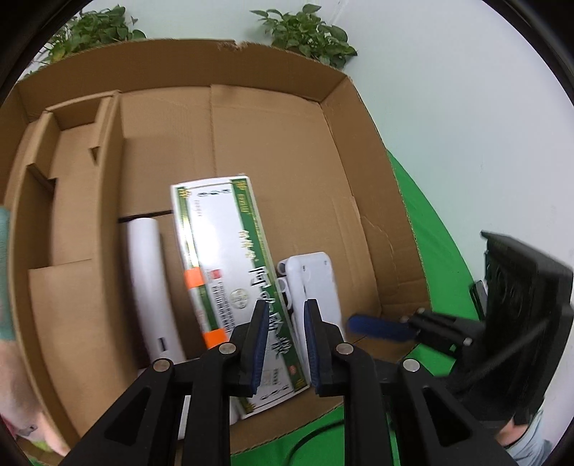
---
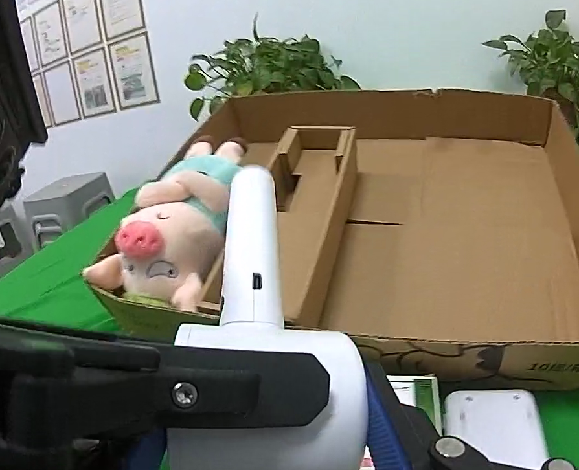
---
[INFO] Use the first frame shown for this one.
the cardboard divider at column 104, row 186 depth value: 4.5 inches
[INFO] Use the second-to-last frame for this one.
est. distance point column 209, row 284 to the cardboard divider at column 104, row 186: 4.3 inches
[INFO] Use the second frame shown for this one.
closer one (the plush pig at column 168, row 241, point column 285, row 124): the plush pig at column 168, row 241
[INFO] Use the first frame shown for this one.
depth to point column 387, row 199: 9.5 inches
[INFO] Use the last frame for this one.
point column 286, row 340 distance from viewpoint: 4.6 inches
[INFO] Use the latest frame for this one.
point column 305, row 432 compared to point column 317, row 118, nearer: point column 305, row 432
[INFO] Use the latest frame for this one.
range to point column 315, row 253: 13.4 inches
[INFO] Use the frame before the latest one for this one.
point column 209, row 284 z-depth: 6.0 inches
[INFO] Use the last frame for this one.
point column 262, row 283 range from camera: 5.6 inches
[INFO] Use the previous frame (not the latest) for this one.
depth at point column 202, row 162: 8.1 inches
